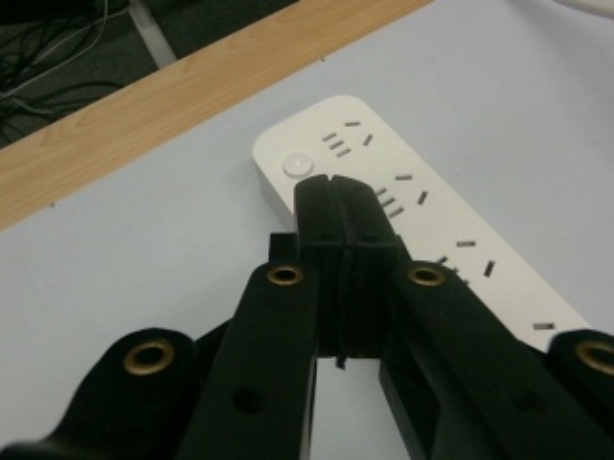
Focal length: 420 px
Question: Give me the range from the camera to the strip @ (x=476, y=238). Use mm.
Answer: About 180 mm

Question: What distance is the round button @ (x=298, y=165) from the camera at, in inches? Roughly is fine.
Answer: About 8 in

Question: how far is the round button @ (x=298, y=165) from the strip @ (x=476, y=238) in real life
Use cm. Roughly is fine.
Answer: About 9 cm

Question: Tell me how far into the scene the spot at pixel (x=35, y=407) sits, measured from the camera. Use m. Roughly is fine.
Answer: About 0.20 m

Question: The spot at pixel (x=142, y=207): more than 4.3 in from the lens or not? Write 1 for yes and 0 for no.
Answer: 1

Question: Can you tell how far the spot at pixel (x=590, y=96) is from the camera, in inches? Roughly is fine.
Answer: About 10 in

